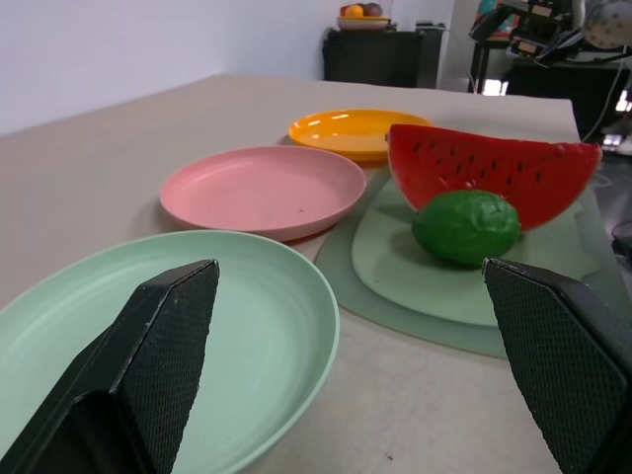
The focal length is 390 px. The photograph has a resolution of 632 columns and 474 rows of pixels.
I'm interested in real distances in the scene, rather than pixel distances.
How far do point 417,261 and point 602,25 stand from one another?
0.34 meters

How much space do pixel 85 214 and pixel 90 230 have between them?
0.114 ft

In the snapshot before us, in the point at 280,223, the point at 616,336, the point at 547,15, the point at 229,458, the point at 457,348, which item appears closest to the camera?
the point at 616,336

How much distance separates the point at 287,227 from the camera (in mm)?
284

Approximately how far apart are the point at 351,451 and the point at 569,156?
0.797ft

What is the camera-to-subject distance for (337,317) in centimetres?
19.8

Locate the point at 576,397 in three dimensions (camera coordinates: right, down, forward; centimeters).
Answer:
(4.4, 2.7, 6.4)

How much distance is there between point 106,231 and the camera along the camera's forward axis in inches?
12.79

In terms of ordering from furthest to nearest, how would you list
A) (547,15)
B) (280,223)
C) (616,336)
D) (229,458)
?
(547,15), (280,223), (229,458), (616,336)

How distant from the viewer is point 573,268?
26.3cm

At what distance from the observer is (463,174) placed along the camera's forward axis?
0.982 ft

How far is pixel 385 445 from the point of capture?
168mm

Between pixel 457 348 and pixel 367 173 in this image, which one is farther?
pixel 367 173

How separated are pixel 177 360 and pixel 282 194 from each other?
305 millimetres

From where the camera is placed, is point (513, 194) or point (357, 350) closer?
point (357, 350)

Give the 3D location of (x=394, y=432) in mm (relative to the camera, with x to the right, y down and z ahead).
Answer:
(35, 87, 173)

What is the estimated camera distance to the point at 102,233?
0.32m

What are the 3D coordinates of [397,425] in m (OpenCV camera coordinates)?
(0.037, 0.085, 0.176)

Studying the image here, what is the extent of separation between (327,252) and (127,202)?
0.694 ft

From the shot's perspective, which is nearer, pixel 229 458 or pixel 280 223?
pixel 229 458

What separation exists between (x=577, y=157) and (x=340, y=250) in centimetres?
17.7

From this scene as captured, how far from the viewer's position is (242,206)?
34.9cm

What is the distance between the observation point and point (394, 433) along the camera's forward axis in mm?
173
